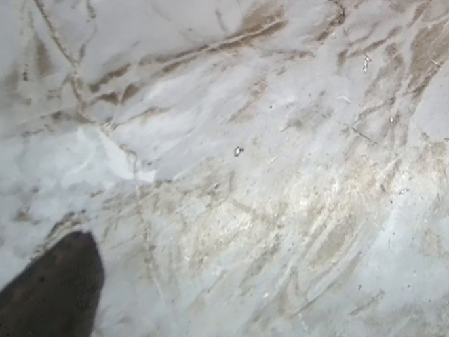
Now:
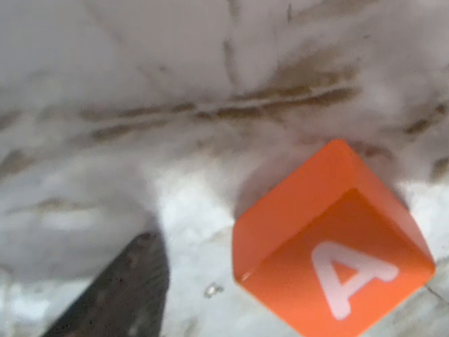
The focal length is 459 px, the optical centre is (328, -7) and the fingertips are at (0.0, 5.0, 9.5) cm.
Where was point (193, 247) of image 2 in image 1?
[223, 125]
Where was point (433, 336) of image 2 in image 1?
[374, 167]
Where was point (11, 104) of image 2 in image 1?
[125, 61]
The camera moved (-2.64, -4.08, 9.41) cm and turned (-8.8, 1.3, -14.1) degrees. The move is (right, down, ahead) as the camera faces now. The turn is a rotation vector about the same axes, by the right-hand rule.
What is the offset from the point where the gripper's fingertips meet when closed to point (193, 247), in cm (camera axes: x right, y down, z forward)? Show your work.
Match in image 1: (223, 125)
Lens distortion: small
With the camera's turn undone = (223, 125) rotated by (8.8, -1.3, 14.1) degrees = (195, 23)
Shift in y = 23 - 247 = -224 px
Pixels from centre = 23 - (-7) = 30 px
Depth = (focal length * move down - pixels from centre * move ahead) / shift = (459 * (-4.08) - 30 * 9.41) / (-224) = (-1872.72 - 282.3) / (-224) = -2155.02 / (-224) = 9.6 cm
Right of the camera ~ -2.8 cm
Down from the camera ~ 5.0 cm
From the fingertips = (right, down, depth) - fingertips = (-2.8, 5.0, 9.6) - (0.0, 5.0, 9.5) = (-2.8, 0.0, 0.1) cm
Between the fingers? maybe
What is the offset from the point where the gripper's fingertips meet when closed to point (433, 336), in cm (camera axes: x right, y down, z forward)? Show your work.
Match in image 1: (374, 167)
Lens distortion: small
With the camera's turn undone = (374, 167) rotated by (8.8, -1.3, 14.1) degrees = (328, 95)
Shift in y = 95 - 336 = -241 px
Pixels from centre = 95 - (-7) = 102 px
Depth = (focal length * move down - pixels from centre * move ahead) / shift = (459 * (-4.08) - 102 * 9.41) / (-241) = (-1872.72 - 959.82) / (-241) = -2832.54 / (-241) = 11.8 cm
Right of the camera ~ 2.7 cm
Down from the camera ~ 8.3 cm
From the fingertips = (right, down, depth) - fingertips = (2.7, 8.3, 11.8) - (0.0, 5.0, 9.5) = (2.7, 3.3, 2.3) cm
Between the fingers? no
